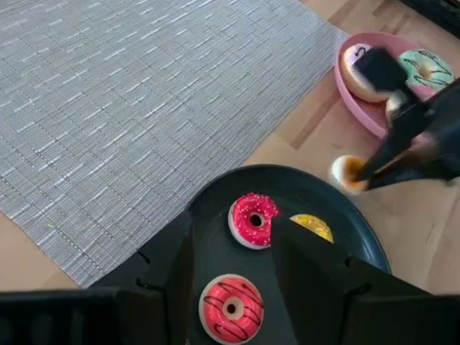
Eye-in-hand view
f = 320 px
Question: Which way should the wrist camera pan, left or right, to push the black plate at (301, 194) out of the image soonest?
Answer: Left

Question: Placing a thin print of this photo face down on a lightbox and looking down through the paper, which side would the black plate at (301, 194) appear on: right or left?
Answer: Left

